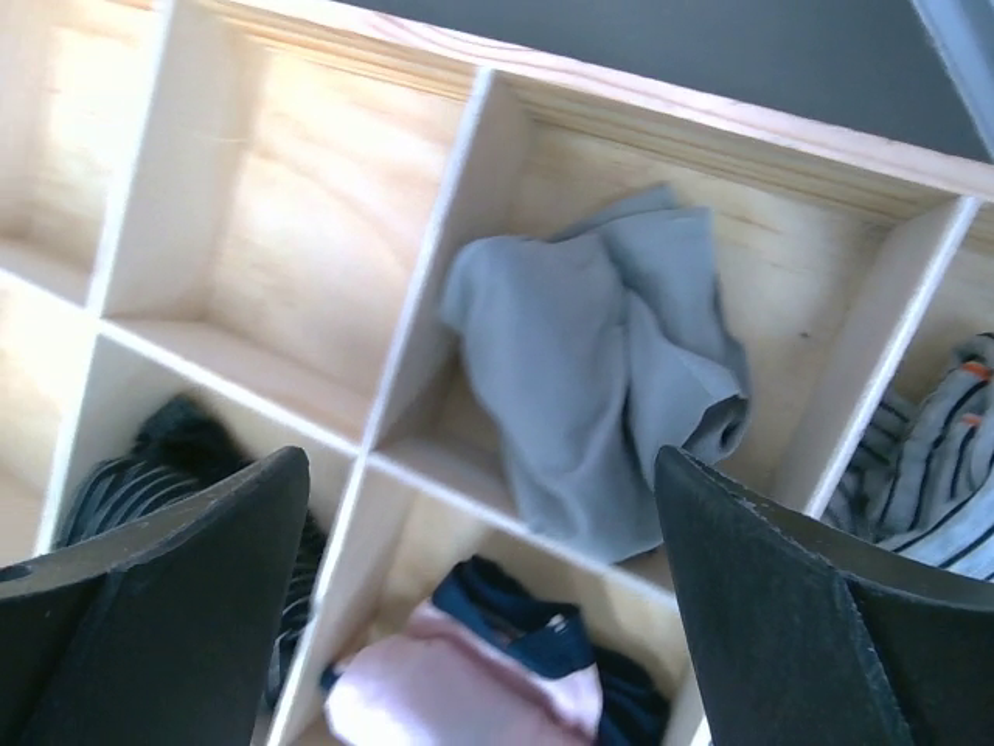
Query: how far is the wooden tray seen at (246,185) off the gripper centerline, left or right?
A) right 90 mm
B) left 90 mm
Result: B) left 90 mm
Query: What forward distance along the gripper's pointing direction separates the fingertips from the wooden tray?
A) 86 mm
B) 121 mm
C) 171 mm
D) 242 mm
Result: B) 121 mm
